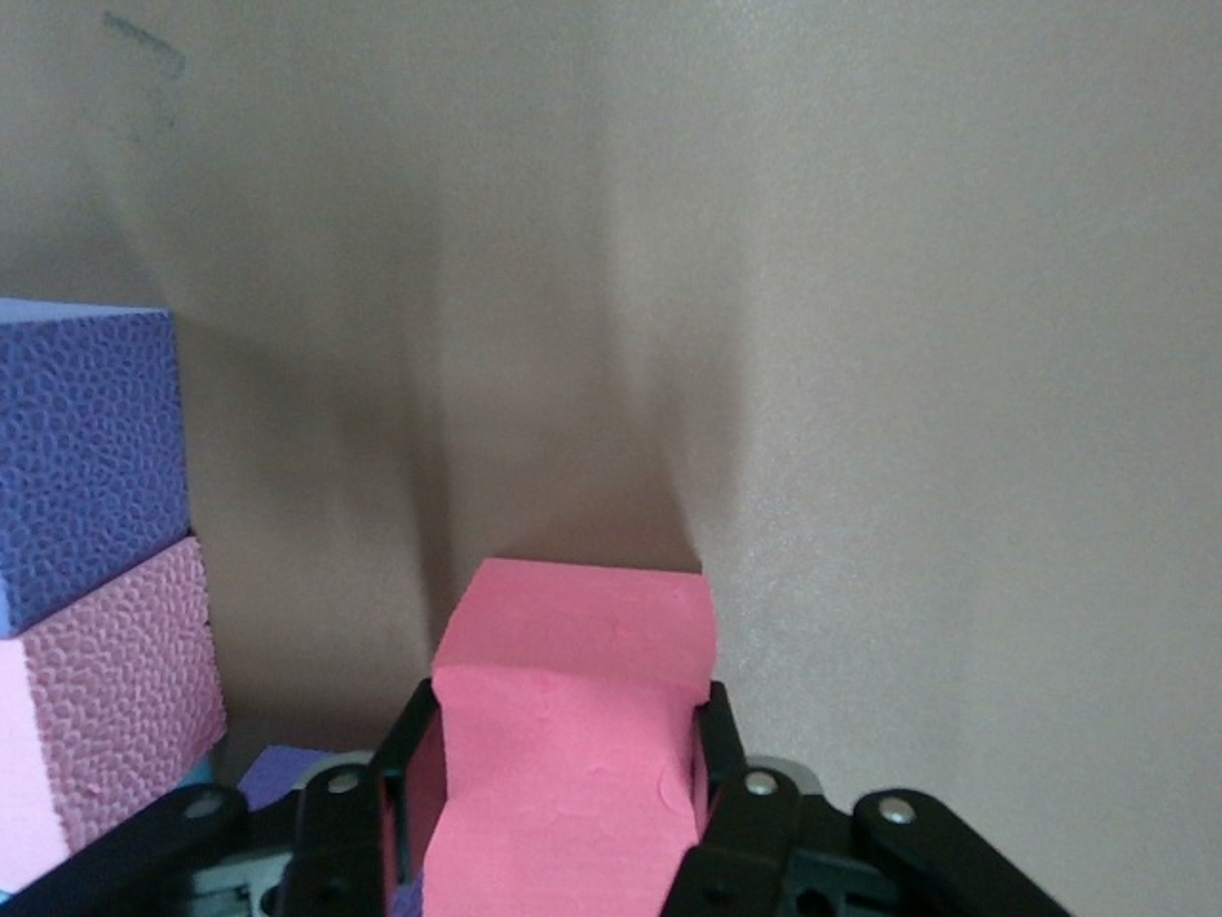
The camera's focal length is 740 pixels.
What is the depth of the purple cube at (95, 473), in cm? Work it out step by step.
Actual size ≈ 6.2 cm
Endpoints: (95, 308), (95, 589)
Apparent size = 589 − 308 = 281 px
Depth = focal length × actual size / apparent size = 740 × 6.2 / 281 = 16.3 cm
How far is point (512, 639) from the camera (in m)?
0.151
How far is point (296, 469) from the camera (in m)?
0.193
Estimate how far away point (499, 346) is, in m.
0.185
